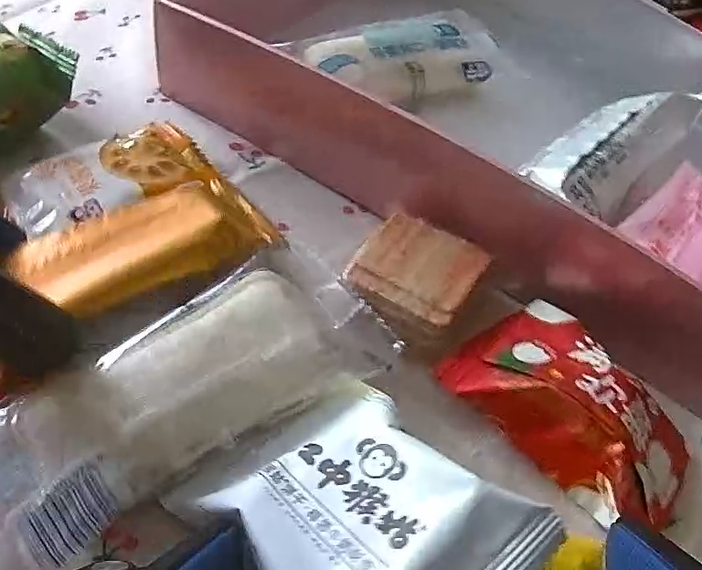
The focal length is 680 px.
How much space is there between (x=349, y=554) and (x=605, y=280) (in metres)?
0.115

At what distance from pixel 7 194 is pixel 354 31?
15.3 centimetres

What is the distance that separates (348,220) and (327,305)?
59mm

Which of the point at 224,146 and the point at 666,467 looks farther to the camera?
the point at 224,146

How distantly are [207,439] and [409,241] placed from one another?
0.088 m

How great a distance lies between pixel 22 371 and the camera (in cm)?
15.1

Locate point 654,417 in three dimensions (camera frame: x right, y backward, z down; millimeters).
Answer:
(86, -179, 37)

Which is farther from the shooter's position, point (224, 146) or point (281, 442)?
point (224, 146)

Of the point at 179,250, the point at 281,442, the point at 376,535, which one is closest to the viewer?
the point at 376,535

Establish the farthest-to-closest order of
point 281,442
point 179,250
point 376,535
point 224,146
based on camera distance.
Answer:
point 224,146 > point 179,250 > point 281,442 > point 376,535

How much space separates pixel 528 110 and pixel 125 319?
20.5cm

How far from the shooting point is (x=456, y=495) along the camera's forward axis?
138 mm

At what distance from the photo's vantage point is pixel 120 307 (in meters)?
0.179

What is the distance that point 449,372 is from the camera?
18.5 centimetres

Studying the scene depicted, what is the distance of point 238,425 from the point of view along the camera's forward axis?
0.164 metres

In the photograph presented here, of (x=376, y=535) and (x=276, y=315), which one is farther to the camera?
(x=276, y=315)

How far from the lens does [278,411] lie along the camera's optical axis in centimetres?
16.8

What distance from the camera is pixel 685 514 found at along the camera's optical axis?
0.175 m

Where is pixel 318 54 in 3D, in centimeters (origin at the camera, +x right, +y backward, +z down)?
(-1.4, -26.2, -9.2)

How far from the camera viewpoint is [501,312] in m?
0.213

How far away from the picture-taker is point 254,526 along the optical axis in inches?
5.59

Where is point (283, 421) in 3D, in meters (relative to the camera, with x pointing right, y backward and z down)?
(-0.017, -0.167, 0.034)

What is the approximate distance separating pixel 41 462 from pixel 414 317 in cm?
10.7
